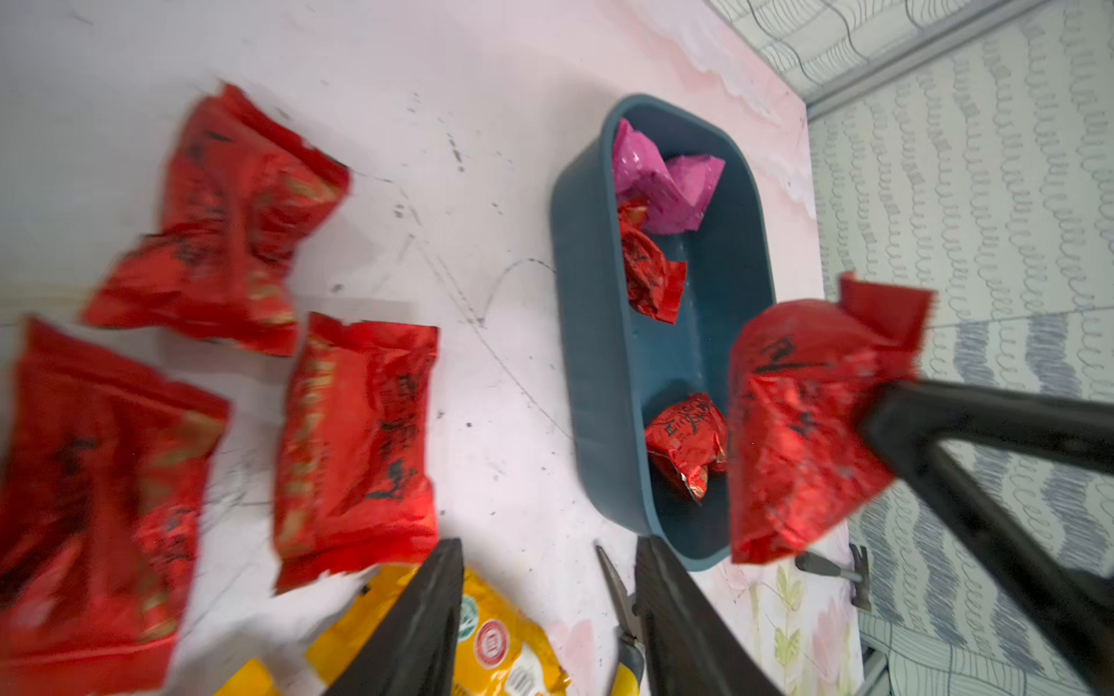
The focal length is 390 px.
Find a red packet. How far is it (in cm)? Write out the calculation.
Position in the image: (354, 491)
Opposite edges: (279, 452), (423, 452)
Apparent size = 423 − 279 = 144 px
Physical size ≈ 5.1 cm
Distance = focal length × physical size ÷ apparent size = 390 × 5.1 ÷ 144 = 13.8 cm
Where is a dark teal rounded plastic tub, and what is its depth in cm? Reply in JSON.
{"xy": [612, 385], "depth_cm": 20.5}
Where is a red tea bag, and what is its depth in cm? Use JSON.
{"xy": [118, 433], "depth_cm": 11.2}
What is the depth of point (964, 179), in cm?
47.7
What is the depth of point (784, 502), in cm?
11.1
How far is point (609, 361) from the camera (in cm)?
20.7
